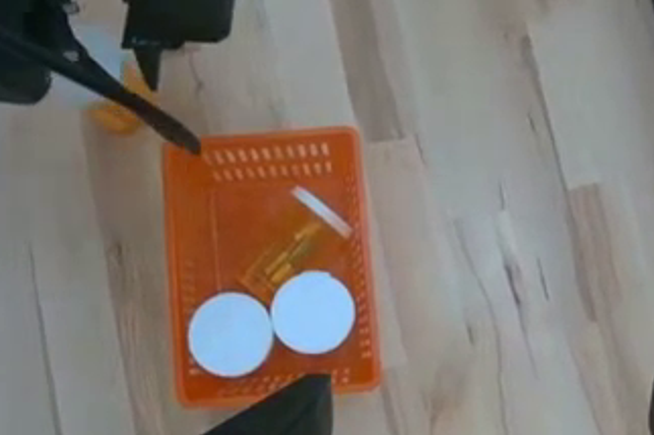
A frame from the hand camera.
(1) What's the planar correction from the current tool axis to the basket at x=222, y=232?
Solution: Left by 14.3 centimetres, down by 6.3 centimetres.
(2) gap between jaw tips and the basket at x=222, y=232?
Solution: 35.0 centimetres.
